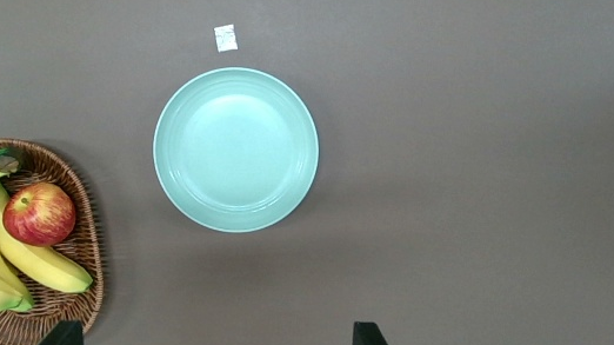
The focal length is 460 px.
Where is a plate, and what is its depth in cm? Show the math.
Position in the image: (235, 141)
Opposite edges: (153, 149), (318, 149)
Span in pixels = 318 - 153 = 165 px
True span ~ 19.6 cm
Depth = focal length * true span / span in pixels = 460 * 19.6 / 165 = 54.6 cm
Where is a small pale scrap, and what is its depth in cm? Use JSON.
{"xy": [225, 33], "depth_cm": 54.8}
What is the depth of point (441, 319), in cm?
58.8
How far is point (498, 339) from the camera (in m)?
0.589
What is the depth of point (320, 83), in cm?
55.2
